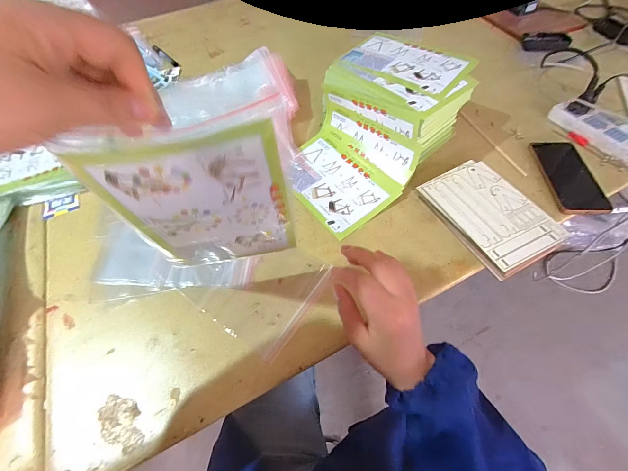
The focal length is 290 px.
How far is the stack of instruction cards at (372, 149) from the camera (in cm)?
51.2
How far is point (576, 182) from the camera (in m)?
0.494
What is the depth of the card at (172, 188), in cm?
27.2
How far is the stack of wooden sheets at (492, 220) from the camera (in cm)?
46.5
